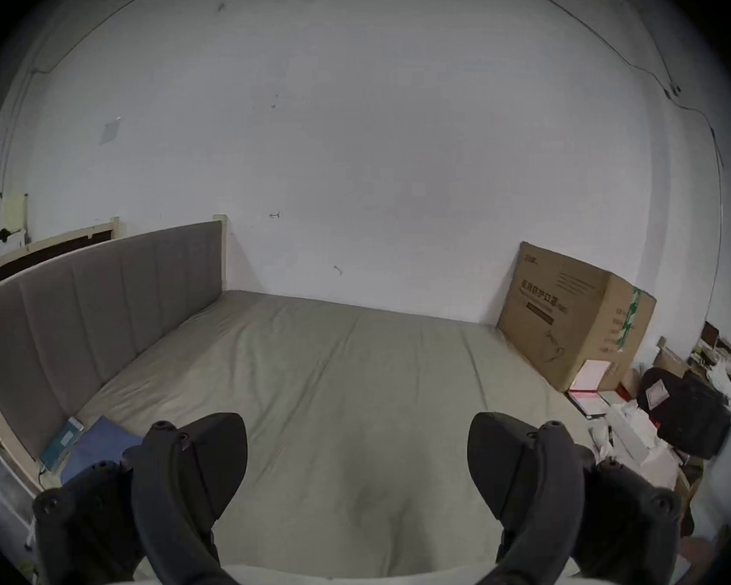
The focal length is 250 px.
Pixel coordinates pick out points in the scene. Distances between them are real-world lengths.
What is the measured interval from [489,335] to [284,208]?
1.136 meters

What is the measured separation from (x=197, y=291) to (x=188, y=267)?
0.124 m

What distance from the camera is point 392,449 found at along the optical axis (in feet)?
1.449

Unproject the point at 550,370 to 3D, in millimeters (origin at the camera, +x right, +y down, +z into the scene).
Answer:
(751, 299, 781)

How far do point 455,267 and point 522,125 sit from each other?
854mm

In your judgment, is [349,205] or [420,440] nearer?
[420,440]

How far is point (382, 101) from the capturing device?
89.2 centimetres

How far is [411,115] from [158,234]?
1.103 metres

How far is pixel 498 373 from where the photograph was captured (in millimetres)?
781

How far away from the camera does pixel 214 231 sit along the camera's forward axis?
3.053 feet

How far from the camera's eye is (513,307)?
114.0 cm

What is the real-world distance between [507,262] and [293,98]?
1309 mm

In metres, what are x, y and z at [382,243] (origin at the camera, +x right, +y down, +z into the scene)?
(0.076, -0.225, 1.103)

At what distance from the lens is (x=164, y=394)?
1.391 feet

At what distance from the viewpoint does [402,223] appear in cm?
107.6

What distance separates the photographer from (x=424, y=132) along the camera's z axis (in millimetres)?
943

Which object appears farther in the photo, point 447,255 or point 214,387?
point 447,255

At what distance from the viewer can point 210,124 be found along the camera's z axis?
876 millimetres

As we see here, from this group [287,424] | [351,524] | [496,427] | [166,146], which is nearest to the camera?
[496,427]

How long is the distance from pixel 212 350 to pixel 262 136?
944 millimetres

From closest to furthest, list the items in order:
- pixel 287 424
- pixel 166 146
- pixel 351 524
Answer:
pixel 351 524 → pixel 287 424 → pixel 166 146

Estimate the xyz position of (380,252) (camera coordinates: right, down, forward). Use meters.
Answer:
(0.070, -0.185, 1.116)

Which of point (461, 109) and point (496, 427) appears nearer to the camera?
point (496, 427)
